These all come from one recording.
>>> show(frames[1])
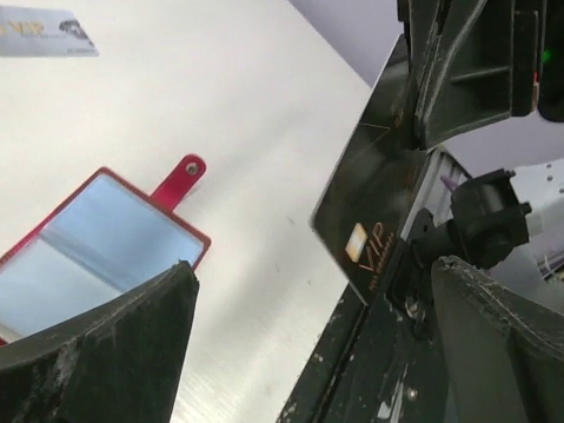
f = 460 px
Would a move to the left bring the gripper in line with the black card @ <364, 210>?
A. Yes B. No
B. No
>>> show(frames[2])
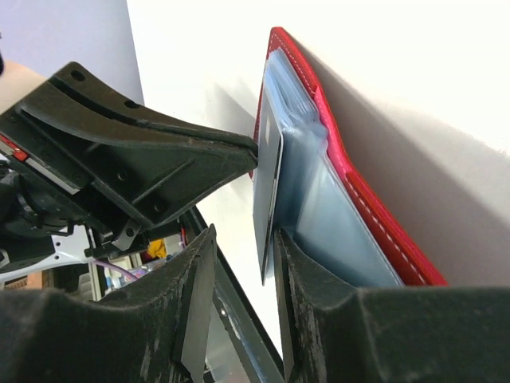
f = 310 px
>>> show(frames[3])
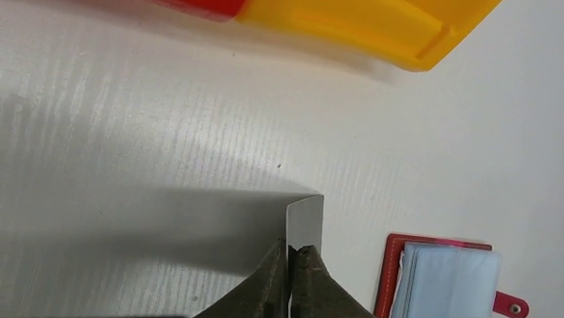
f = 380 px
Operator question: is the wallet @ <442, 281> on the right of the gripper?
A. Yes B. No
A. Yes
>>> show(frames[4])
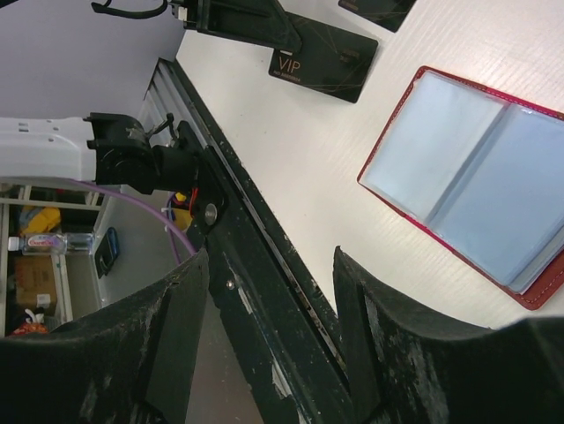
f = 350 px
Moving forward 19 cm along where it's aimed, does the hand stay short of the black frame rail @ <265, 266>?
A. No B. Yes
A. No
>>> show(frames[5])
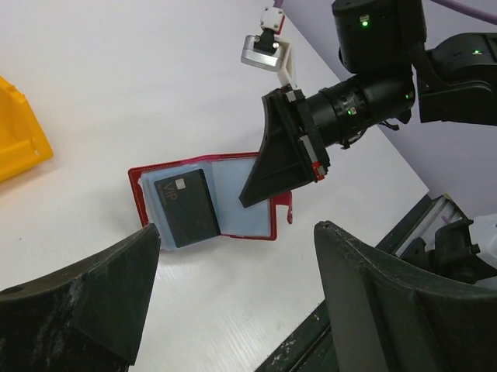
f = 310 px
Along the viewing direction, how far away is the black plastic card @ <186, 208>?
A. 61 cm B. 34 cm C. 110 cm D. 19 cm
B. 34 cm
